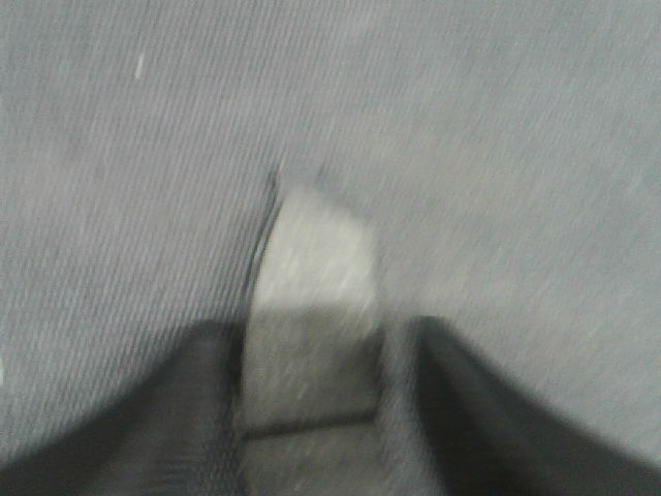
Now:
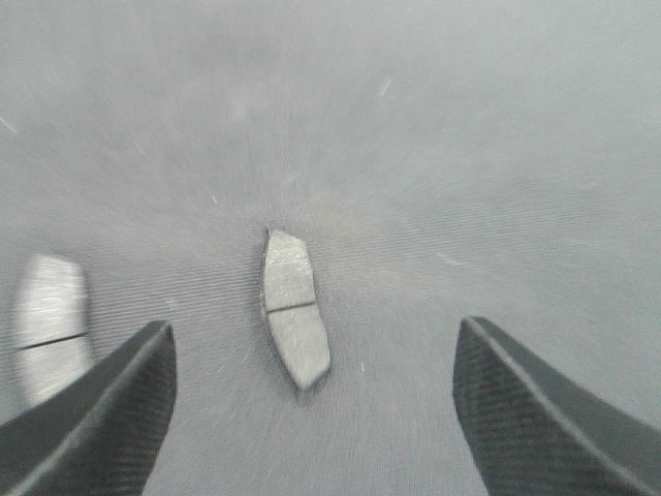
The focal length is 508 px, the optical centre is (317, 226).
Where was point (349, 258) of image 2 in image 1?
[476, 279]
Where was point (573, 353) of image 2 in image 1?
out of view
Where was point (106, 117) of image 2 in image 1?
out of view
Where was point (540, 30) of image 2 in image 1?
out of view
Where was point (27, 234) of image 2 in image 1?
out of view
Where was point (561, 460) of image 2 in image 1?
on the gripper
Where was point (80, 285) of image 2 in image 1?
out of view
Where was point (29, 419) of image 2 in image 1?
on the gripper
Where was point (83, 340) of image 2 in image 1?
out of view
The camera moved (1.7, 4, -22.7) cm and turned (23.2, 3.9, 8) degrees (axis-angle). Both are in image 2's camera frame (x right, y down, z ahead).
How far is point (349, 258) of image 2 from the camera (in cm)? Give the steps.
Match in image 1: (476, 279)
Lens distortion: small
With the camera's turn undone = (476, 279) rotated by (-23.2, -3.9, -8) degrees = (478, 480)
Shift in y = 480 - 258 = 222 px
Pixels from centre = 480 - 226 = 254 px
Depth = (focal length * move down - pixels from centre * move ahead) / shift = (508 * 4 - 254 * (-22.7)) / 222 = (2032 - (-5765.8)) / 222 = 7797.8 / 222 = 35.1 cm
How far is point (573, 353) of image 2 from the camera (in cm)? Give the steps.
Match in image 1: out of view, so can't triangulate
Depth by eye ≈ 34.7 cm
